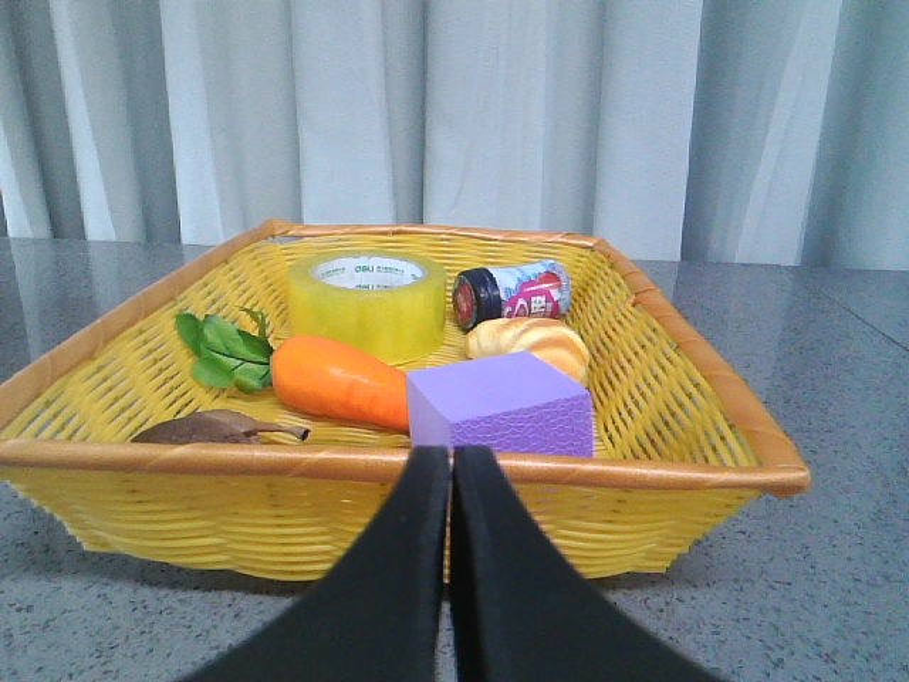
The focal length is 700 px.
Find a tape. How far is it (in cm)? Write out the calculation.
Position in the image: (379, 301)
Endpoints: (289, 307), (445, 307)
Size in the image = 445 − 289 = 156 px
Real size ≈ 10.3 cm
Distance from the camera = focal length × real size ÷ size in the image = 700 × 10.3 ÷ 156 = 46.2 cm
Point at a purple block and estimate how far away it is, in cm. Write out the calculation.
Position in the image: (509, 404)
Endpoints: (408, 396), (591, 406)
Size in the image = √((591 − 408)² + (406 − 396)²) = 183 px
Real size ≈ 7.3 cm
Distance from the camera = focal length × real size ÷ size in the image = 700 × 7.3 ÷ 183 = 27.9 cm
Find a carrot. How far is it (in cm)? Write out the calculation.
Position in the image: (323, 377)
Endpoints: (335, 417), (348, 346)
Size in the image = √((348 − 335)² + (417 − 346)²) = 72 px
Real size ≈ 3.8 cm
Distance from the camera = focal length × real size ÷ size in the image = 700 × 3.8 ÷ 72 = 36.9 cm
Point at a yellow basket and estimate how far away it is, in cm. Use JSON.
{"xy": [689, 446], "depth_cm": 29.0}
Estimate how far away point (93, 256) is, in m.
0.689
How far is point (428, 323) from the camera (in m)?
0.460
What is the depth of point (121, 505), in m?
0.225
